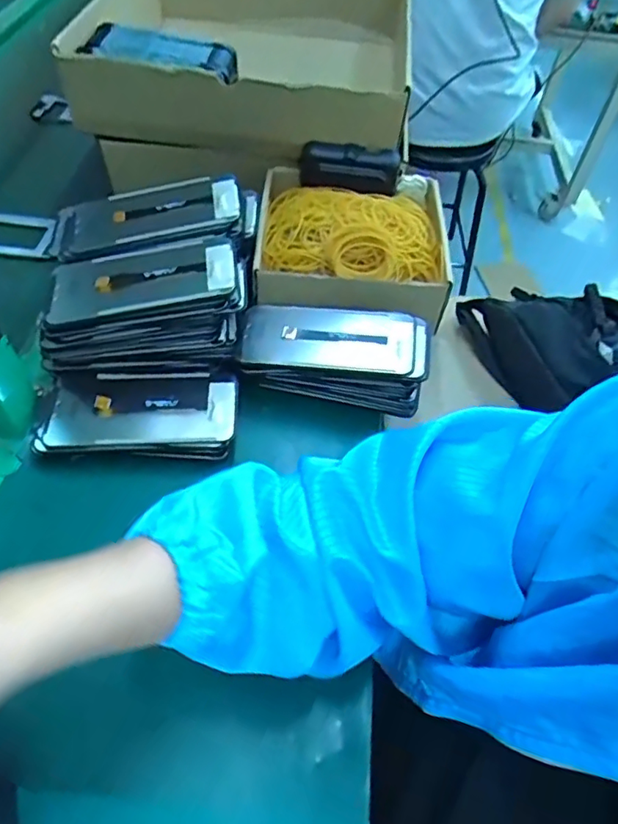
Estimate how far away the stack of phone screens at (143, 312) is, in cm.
49.1
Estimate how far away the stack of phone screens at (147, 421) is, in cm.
48.4
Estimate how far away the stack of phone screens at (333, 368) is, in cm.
51.6
